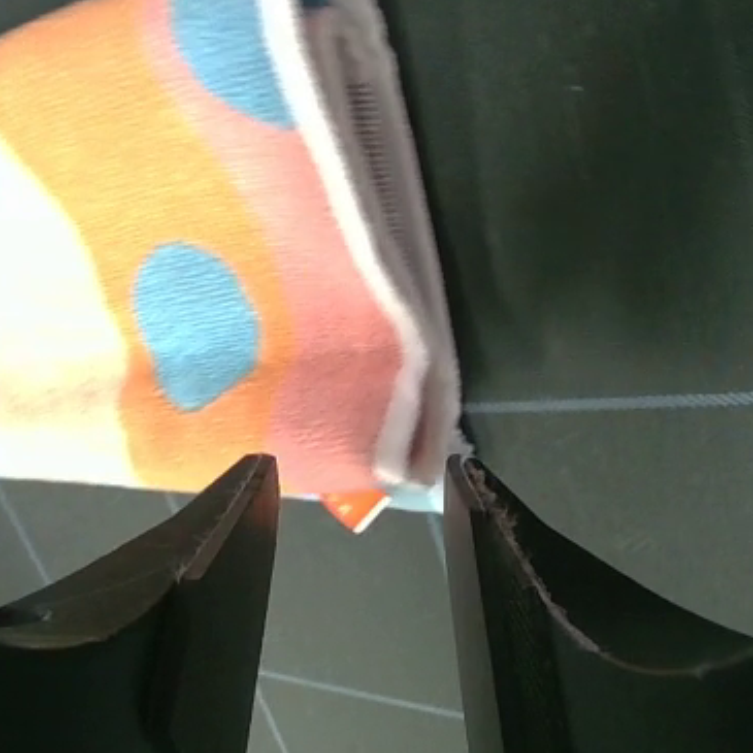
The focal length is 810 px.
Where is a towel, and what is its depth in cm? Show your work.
Pixel: (124, 248)
Edge pixels: (34, 20), (139, 485)
Span in pixels = sqrt((139 - 34)**2 + (485 - 20)**2) = 477 px
Actual span ~ 11.9 cm
Depth = focal length * actual span / span in pixels = 810 * 11.9 / 477 = 20.2 cm
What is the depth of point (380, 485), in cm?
17.2
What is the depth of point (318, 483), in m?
0.180
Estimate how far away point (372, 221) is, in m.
0.157
